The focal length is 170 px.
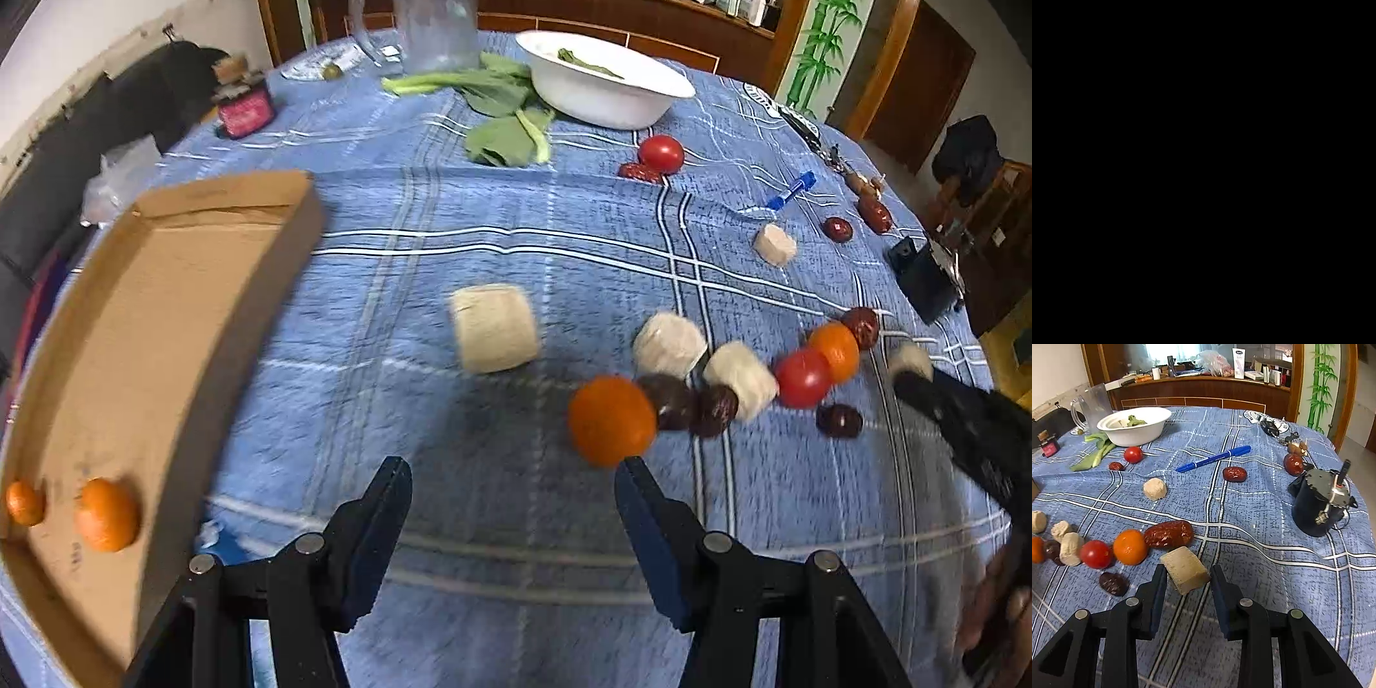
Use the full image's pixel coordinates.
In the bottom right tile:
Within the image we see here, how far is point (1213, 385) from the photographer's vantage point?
634mm

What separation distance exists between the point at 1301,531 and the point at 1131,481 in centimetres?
22.8

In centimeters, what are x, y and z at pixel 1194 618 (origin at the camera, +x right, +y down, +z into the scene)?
(-0.6, 8.1, 11.9)

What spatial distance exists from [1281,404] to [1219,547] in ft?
2.508

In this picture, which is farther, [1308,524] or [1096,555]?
[1308,524]

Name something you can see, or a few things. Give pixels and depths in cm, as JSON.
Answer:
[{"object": "pale block", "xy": [1185, 569], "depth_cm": 10.4}]

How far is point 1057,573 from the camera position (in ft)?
0.443

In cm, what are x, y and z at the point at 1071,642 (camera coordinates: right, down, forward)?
(-5.2, 5.1, 3.9)

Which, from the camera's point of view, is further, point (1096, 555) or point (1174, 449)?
point (1174, 449)

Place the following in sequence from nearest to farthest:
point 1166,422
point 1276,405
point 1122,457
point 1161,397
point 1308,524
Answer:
point 1308,524 → point 1122,457 → point 1166,422 → point 1276,405 → point 1161,397

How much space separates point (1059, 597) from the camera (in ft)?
0.384

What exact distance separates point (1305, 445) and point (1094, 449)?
42.7cm

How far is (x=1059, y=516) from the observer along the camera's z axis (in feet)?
0.612

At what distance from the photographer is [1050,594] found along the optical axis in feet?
0.385

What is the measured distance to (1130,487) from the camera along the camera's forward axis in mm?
223

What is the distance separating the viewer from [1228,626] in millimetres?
62

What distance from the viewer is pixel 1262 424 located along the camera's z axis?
341 mm

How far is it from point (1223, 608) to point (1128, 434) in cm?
29.8
